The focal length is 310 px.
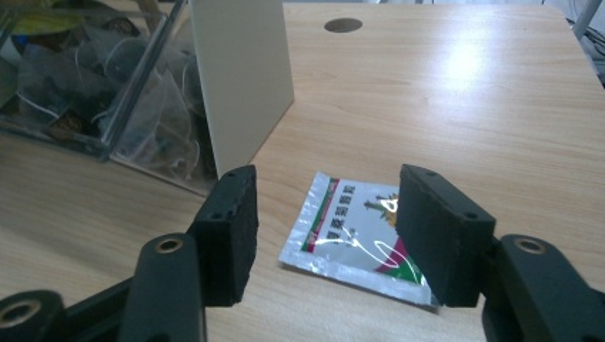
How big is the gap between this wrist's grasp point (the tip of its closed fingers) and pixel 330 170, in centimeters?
11.2

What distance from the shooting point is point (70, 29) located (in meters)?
0.219

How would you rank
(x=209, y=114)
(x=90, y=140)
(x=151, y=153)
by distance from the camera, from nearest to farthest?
1. (x=90, y=140)
2. (x=151, y=153)
3. (x=209, y=114)

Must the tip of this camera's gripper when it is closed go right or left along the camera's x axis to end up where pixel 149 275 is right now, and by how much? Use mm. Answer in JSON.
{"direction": "left", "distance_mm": 37}

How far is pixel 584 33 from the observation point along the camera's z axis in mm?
1511

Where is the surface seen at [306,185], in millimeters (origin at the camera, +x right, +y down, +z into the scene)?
(3, 11, 215)

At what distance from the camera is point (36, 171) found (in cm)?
25.3

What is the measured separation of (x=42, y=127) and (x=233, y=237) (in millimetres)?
160

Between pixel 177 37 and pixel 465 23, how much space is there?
0.353 metres

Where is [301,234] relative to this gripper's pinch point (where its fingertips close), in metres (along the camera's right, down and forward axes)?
(-0.009, 0.031, 0.071)

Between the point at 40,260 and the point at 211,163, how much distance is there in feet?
0.399

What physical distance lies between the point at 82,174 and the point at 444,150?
28.1 cm

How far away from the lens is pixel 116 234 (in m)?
0.202

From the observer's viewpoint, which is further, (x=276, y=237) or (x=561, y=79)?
(x=561, y=79)

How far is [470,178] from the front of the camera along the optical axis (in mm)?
205

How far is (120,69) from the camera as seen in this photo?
194mm

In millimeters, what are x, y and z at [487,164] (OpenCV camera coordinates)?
(127, -4, 212)

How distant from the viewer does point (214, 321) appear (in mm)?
158

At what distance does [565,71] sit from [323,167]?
0.245 metres

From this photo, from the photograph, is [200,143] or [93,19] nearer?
[200,143]

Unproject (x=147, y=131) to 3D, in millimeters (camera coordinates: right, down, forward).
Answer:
(-78, -20, 157)

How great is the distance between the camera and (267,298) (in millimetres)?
163

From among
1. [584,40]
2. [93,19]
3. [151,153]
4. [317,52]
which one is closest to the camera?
[151,153]

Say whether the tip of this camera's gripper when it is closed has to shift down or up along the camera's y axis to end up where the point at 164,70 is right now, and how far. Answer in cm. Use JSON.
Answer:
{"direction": "up", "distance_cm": 5.8}

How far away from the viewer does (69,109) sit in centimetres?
17.5

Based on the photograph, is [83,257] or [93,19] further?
[93,19]

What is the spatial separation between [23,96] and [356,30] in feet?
1.110
